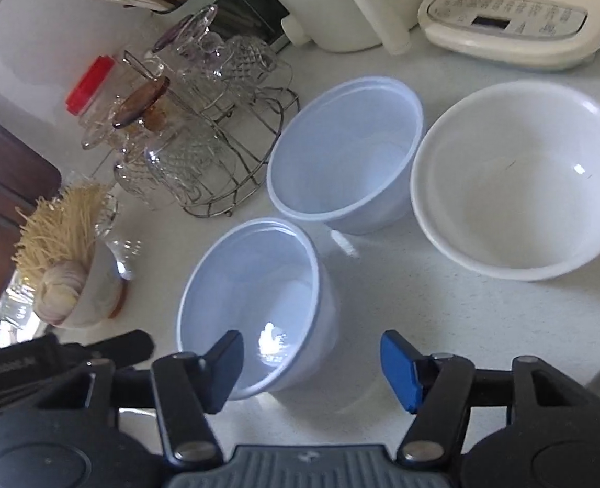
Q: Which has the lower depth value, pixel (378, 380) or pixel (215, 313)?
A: Pixel (378, 380).
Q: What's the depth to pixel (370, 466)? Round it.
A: Roughly 0.05 m.
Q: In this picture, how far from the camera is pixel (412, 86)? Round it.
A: Roughly 0.30 m.
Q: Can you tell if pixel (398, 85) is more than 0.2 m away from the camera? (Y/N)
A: Y.
